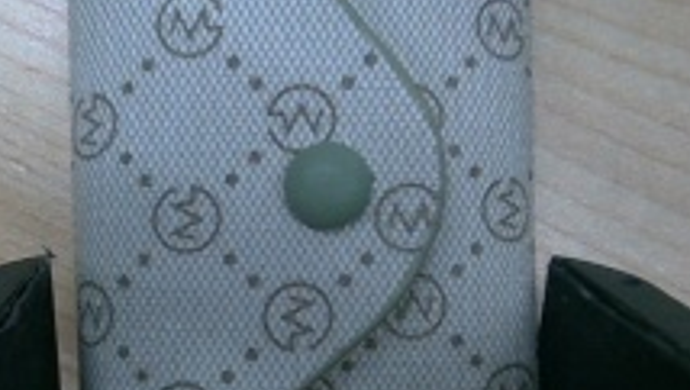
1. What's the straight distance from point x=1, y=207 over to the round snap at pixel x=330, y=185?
About 5.6 cm.
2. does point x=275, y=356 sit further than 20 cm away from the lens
No.
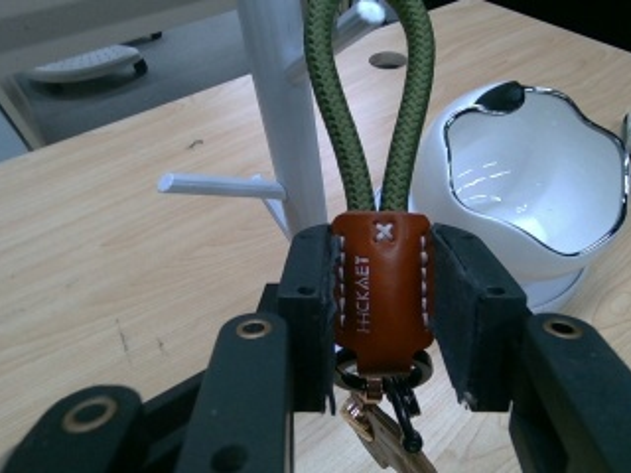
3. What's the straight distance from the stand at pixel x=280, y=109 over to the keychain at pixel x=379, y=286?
About 8.5 cm.
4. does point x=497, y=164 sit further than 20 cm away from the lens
Yes.
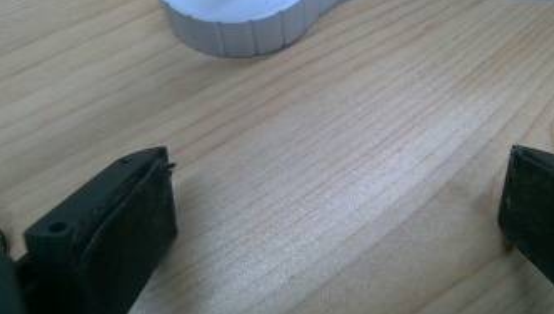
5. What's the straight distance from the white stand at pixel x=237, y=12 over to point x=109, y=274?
About 8.4 cm.
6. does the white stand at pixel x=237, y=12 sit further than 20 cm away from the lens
No.
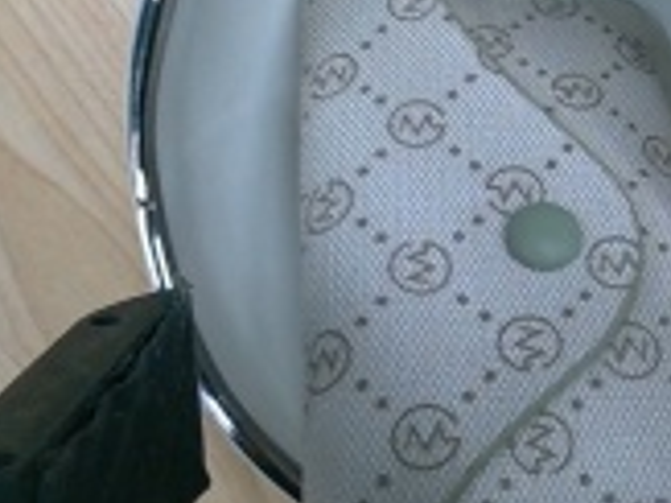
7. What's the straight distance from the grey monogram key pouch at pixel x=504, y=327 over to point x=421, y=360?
About 1.2 cm.
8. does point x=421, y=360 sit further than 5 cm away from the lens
Yes.
